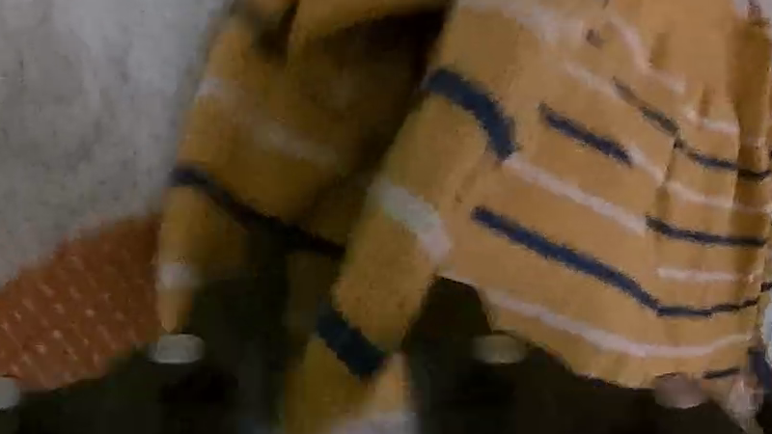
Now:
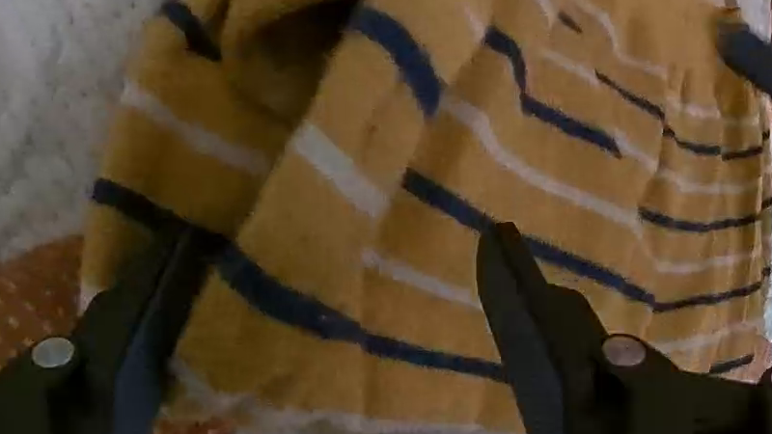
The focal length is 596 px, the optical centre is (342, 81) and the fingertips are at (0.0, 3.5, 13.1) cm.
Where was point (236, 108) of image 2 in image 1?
[301, 106]
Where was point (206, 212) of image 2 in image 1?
[277, 205]
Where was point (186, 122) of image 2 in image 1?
[256, 117]
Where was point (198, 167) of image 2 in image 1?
[268, 161]
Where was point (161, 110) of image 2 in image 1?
[233, 105]
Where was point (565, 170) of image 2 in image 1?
[580, 177]
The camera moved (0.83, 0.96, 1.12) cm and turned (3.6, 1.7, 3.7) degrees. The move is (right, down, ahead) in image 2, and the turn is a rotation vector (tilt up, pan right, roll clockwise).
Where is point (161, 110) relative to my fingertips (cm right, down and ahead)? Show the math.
Match in image 1: (233, 105)
Lens distortion: small
Without the rotation = (233, 105) rotated by (-3.6, -1.7, -3.7) degrees = (217, 151)
Parallax in x = 217 − 161 = 56 px
Pixels from centre = 217 − 342 = -125 px
Depth = (focal length × move right − pixels from centre × move ahead) / parallax = (596 × 0.83 − (-125) × 1.12) / 56 = (494.68 − (-140)) / 56 = 634.68 / 56 = 11.3 cm
Right of the camera = (x − centre x) × depth / focal length = (161 − 342) × 11.3 / 596 = -3.4 cm
Down from the camera = (y − centre y) × depth / focal length = (110 − 81) × 11.3 / 596 = 0.5 cm
Offset = (right, down, depth) − fingertips = (-3.4, 0.5, 11.3) − (0.0, 3.5, 13.1) = (-3.4, -3.0, -1.8) cm
Between the fingers? no
